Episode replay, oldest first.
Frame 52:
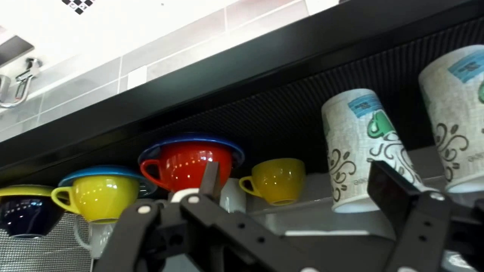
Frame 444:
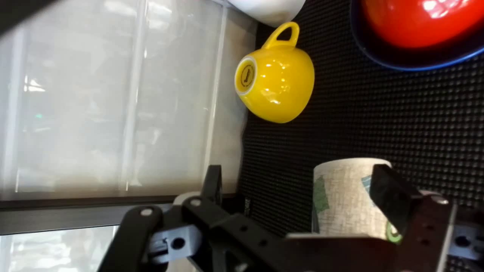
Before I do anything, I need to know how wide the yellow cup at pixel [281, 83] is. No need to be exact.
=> approx. 9 centimetres
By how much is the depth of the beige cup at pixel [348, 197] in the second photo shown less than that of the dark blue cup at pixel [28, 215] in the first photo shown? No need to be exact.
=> 24 centimetres
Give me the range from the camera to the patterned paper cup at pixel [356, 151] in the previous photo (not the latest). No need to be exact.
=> approx. 25 centimetres
